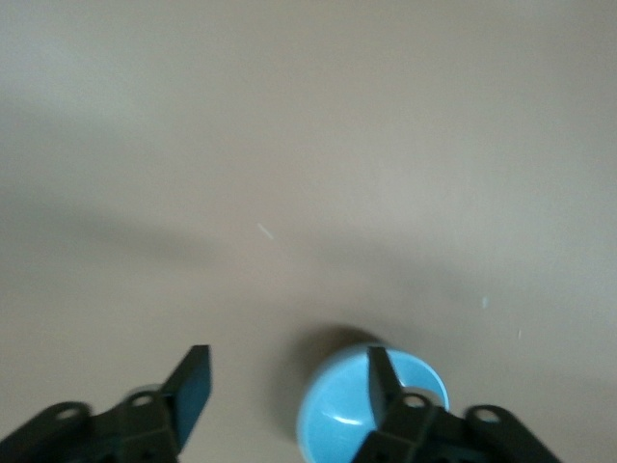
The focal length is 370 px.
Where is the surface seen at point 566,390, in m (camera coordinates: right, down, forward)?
(0.277, 0.168, 0.402)

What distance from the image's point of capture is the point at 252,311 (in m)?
0.34

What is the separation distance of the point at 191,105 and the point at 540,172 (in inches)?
12.67

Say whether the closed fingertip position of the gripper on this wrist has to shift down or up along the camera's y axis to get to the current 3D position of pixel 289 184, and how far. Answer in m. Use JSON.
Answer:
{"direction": "up", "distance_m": 0.106}

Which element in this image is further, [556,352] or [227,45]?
[556,352]

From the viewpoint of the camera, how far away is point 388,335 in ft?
1.19

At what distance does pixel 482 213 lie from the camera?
35.2 centimetres

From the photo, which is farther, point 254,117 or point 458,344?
point 458,344

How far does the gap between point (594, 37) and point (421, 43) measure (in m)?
0.16

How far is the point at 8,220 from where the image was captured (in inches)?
11.65

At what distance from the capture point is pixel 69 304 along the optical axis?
0.31 metres

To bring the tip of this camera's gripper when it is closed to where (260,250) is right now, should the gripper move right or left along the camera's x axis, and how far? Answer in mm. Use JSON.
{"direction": "left", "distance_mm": 34}

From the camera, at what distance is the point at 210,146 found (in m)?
0.31

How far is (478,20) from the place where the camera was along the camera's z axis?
0.32 meters

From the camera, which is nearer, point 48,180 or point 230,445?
point 48,180

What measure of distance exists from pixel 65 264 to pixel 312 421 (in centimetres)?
24.9

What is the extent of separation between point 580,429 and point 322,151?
0.42m

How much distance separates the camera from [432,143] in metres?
0.34

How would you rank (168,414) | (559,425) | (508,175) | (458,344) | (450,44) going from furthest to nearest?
(559,425) > (458,344) > (508,175) > (450,44) > (168,414)

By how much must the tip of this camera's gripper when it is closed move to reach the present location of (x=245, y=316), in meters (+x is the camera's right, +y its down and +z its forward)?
(-0.050, 0.011, 0.175)

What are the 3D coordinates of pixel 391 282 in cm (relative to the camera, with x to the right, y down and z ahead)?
(7.6, 4.4, 35.3)

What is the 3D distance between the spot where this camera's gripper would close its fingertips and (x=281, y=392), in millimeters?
214

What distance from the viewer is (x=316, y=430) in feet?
1.08

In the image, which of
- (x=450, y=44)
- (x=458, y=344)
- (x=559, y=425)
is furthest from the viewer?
(x=559, y=425)

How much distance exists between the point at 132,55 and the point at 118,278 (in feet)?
0.59

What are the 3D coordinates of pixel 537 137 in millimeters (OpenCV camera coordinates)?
(211, -92, 346)

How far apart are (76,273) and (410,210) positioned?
29.4cm
